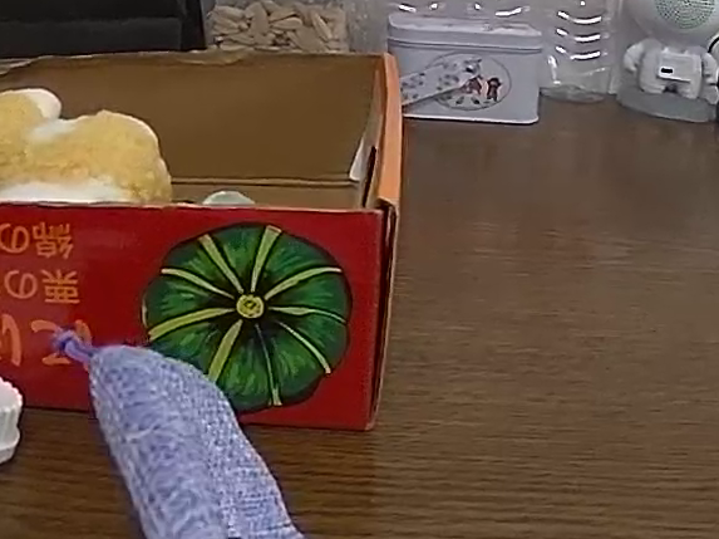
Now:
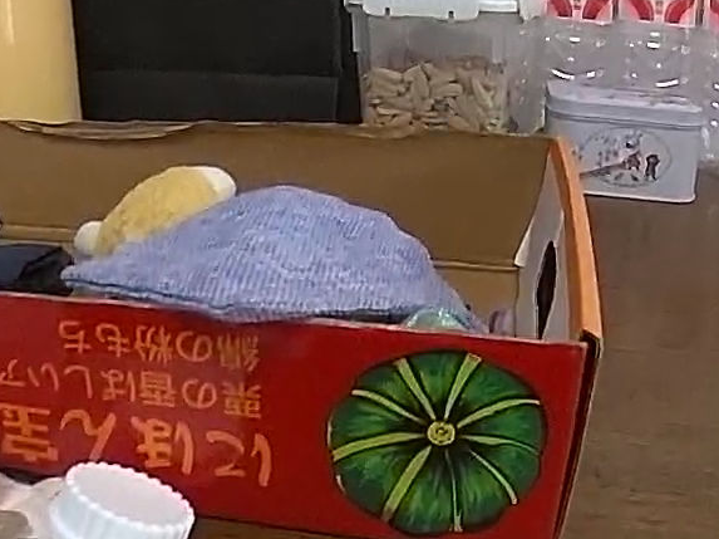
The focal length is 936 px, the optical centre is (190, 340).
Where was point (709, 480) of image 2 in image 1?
[534, 359]
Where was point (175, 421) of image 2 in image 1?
[1, 314]
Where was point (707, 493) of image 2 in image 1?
[531, 370]
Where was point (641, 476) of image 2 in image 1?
[465, 357]
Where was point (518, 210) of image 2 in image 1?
[350, 127]
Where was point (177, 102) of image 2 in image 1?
[27, 50]
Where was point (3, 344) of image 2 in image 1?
out of view
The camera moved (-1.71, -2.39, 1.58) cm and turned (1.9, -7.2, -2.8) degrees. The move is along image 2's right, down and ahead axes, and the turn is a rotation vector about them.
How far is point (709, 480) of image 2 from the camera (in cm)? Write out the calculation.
Same point in image 1: (534, 359)
Lens distortion: too large to triangulate
Estimated depth ≈ 27.8 cm
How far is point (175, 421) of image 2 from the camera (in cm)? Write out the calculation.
Same point in image 1: (1, 314)
Lens distortion: small
Without the rotation = (1, 314) rotated by (-1.9, 7.2, 2.8) degrees = (122, 339)
Disparity in y = 339 - 421 = -82 px
Pixels from centre = 339 - 340 = -1 px
Depth = (focal length · move down - pixels from centre · move ahead) / disparity = (936 · (-2.39) - (-1) · 1.58) / (-82) = (-2237.04 - (-1.58)) / (-82) = -2235.46 / (-82) = 27.3 cm
